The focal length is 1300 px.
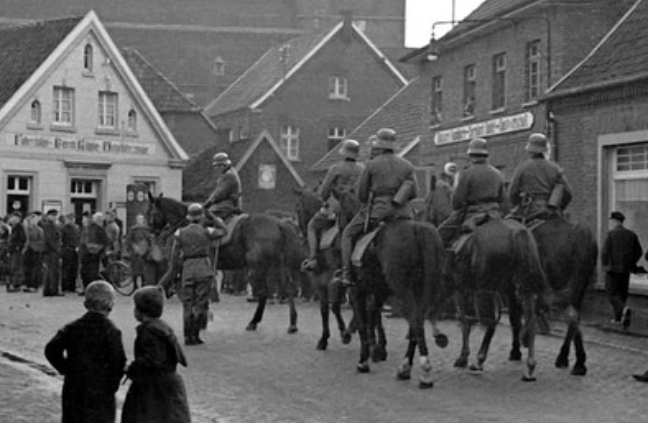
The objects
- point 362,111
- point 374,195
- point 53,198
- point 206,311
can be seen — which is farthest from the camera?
point 362,111

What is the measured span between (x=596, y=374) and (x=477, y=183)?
2359 mm

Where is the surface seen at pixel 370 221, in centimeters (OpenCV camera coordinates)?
(49, 10, 1350)

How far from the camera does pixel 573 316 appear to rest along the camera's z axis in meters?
13.8

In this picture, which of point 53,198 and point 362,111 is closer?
point 53,198

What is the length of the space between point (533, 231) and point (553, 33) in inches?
554

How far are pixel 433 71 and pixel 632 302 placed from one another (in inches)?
635

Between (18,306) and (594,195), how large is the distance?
1057 centimetres

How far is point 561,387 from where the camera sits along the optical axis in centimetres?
1252

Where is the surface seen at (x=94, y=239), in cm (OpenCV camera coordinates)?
(-467, 57, 2649)

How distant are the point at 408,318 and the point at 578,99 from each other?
11911 mm

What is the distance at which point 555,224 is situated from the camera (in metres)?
14.0

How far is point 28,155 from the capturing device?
39152 millimetres

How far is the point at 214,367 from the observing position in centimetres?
1371

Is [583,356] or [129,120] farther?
[129,120]

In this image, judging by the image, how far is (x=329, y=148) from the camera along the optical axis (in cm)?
6463

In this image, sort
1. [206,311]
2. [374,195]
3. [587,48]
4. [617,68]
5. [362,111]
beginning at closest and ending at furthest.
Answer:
[374,195] < [206,311] < [617,68] < [587,48] < [362,111]

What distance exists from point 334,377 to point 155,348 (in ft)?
18.1

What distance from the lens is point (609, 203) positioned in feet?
76.4

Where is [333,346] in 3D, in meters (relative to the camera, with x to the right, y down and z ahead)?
(0.11, 1.65, 15.92)

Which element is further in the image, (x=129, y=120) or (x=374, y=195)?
(x=129, y=120)

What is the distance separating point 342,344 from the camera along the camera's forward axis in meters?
16.1

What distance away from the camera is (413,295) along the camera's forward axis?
1297cm
